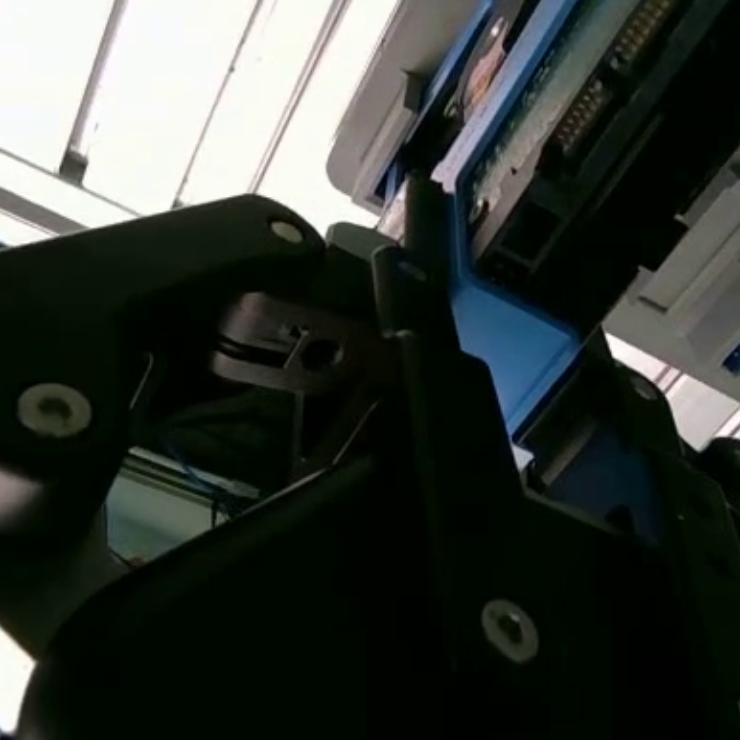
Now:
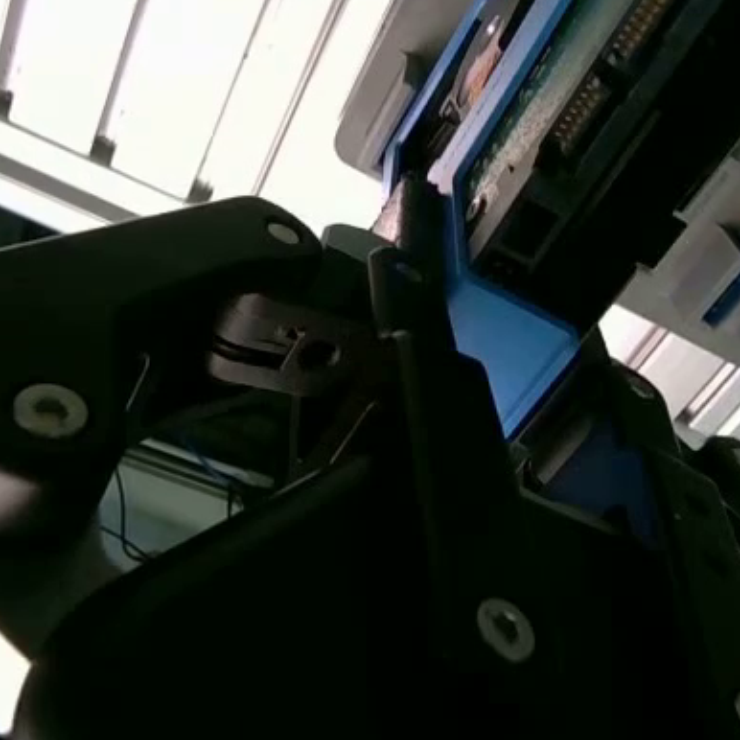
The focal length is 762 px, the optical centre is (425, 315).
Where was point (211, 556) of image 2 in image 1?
on the gripper
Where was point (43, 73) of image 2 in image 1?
[9, 84]
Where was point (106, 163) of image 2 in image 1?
[77, 182]
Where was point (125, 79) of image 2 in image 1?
[99, 91]
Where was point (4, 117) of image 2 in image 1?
out of view
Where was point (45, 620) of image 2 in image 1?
on the gripper
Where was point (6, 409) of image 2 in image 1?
on the gripper
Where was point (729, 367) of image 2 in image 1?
out of view
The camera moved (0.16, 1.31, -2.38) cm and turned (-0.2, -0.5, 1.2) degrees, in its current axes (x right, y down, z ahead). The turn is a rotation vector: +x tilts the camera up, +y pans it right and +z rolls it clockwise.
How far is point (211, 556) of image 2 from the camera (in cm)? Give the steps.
Same point in image 1: it moves with the camera, so can't triangulate
Depth: about 6.6 cm
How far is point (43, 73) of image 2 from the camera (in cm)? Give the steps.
Same point in image 1: (9, 84)
Lens distortion: small
Corrected for the turn = (9, 84) rotated by (0.2, 0.5, -1.2) degrees = (12, 91)
Shift in x = 12 - 43 = -31 px
Pixels from centre = 12 - 425 = -413 px
Depth = (focal length * move right - pixels from centre * move ahead) / shift = (762 * 0.16 - (-413) * (-2.38)) / (-31) = (121.92 - 982.94) / (-31) = -861.02 / (-31) = 27.8 cm
